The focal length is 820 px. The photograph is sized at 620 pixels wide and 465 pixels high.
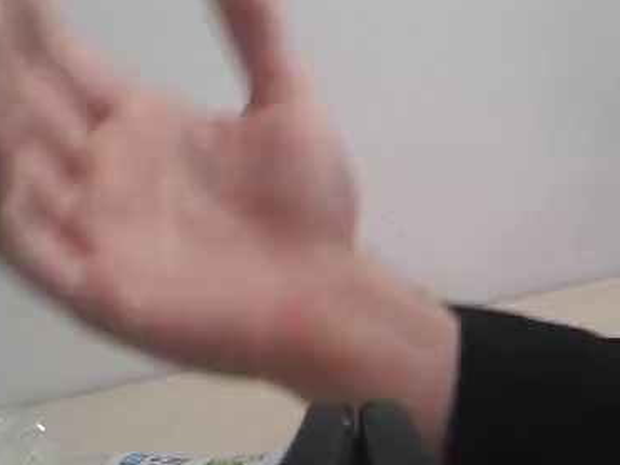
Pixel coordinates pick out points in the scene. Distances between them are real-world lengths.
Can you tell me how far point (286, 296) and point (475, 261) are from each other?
48.3 cm

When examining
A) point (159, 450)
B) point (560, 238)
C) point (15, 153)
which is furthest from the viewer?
point (560, 238)

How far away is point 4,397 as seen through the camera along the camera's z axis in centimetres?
72.3

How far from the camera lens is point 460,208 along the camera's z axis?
675 millimetres

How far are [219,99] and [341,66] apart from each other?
9.5 cm

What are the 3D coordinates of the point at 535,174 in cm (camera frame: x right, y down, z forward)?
(18.5, -4.7, 66.7)

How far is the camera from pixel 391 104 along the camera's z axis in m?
0.632

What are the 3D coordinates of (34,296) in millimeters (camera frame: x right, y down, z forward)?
(-223, 52, 683)

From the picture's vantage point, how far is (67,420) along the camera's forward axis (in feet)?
2.224

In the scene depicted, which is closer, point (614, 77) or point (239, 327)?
point (239, 327)

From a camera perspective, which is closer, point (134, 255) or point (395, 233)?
point (134, 255)

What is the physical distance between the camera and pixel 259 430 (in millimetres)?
600

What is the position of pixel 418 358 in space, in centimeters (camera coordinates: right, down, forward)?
(3.4, 4.0, 25.7)

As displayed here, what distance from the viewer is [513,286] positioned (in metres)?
0.713

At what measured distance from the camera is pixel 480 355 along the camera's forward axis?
26.8 cm

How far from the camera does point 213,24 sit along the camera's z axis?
59.6cm

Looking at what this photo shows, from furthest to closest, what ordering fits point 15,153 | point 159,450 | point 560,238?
point 560,238 > point 159,450 > point 15,153

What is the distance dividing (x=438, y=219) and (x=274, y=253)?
45.1cm

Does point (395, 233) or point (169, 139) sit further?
point (395, 233)

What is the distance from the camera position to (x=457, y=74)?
0.626 m

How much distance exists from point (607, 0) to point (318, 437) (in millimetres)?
588

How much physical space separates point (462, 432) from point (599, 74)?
0.451 meters

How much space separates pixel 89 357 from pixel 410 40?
0.374m
